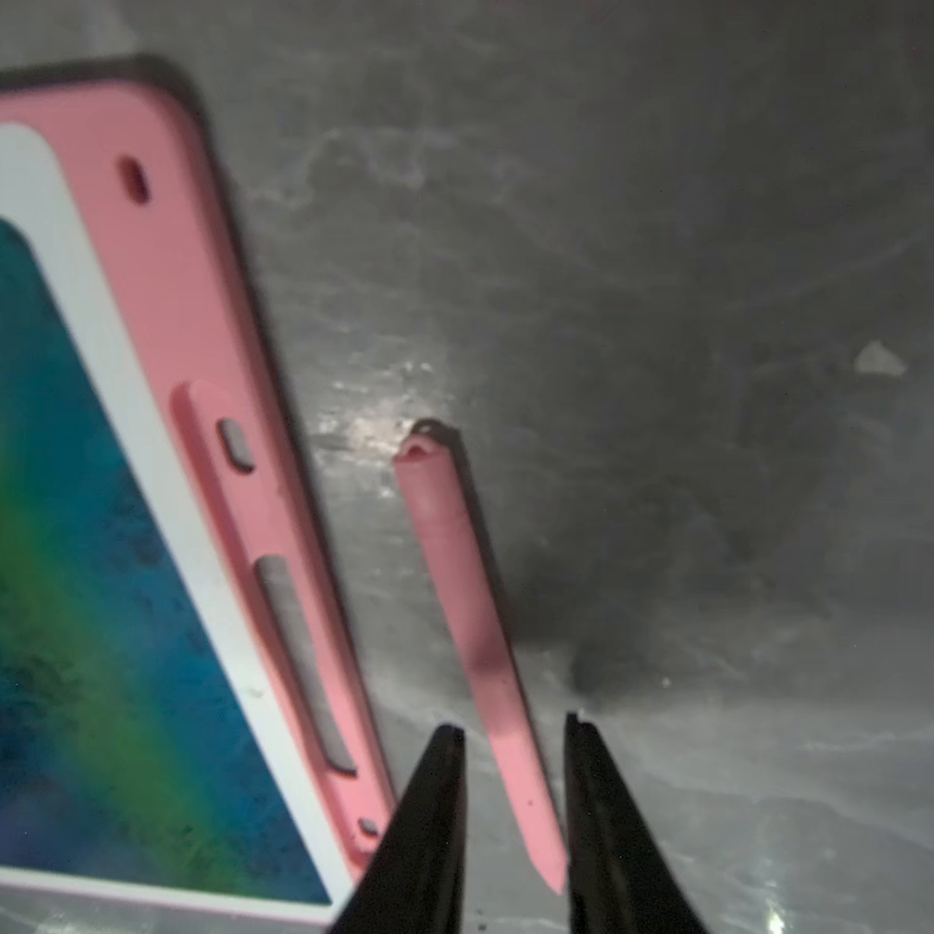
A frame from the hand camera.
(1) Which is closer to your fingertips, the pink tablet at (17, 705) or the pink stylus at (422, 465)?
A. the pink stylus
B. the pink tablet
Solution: A
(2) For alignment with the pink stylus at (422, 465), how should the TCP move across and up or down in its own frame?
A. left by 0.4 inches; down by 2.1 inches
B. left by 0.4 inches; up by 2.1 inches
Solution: B
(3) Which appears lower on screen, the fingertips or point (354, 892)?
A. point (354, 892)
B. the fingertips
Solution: A
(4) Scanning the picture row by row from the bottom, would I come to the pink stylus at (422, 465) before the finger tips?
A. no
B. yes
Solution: A
